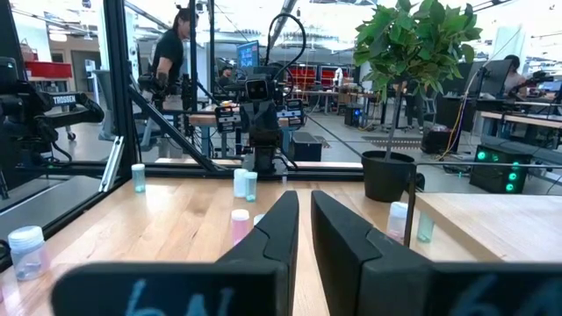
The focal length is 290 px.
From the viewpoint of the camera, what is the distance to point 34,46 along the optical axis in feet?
14.005

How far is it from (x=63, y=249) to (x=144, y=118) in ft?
1.422

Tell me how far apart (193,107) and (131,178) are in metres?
1.601

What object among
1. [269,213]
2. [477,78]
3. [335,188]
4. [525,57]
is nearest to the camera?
[269,213]

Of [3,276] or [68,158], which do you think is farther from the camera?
[68,158]

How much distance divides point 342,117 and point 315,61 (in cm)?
126.1

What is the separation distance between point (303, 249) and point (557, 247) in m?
0.310

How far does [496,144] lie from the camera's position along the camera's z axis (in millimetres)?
3439

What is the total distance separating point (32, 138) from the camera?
718mm

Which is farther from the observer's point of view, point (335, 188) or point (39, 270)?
point (335, 188)

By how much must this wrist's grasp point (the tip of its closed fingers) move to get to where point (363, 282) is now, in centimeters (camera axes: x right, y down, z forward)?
(0.8, 0.9, -4.7)

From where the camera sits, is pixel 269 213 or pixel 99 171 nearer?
pixel 269 213

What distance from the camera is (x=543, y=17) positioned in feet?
13.356

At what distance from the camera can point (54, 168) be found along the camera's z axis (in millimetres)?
752

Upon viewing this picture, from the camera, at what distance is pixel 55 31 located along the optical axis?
4.392m

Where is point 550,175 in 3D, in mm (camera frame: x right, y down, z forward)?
(3030, 232, 3146)

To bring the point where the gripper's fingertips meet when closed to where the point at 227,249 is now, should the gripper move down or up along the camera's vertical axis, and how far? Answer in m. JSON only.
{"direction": "down", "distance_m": 0.131}

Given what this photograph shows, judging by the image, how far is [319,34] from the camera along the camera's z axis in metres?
4.932

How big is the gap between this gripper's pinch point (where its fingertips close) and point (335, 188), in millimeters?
641

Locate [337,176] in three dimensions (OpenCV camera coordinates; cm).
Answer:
(15.8, 5.9, 78.9)

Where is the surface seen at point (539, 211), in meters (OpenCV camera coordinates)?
(0.252, 0.055, 0.272)

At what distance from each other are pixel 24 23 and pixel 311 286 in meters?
5.803

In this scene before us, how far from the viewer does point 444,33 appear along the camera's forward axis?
0.499 metres

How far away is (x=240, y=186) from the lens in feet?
2.112

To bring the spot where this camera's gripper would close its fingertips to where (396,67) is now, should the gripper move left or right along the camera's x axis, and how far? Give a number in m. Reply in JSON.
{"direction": "right", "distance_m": 0.214}

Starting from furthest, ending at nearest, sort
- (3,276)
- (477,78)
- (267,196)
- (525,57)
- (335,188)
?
(525,57)
(477,78)
(335,188)
(267,196)
(3,276)

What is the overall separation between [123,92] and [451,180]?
4.019 meters
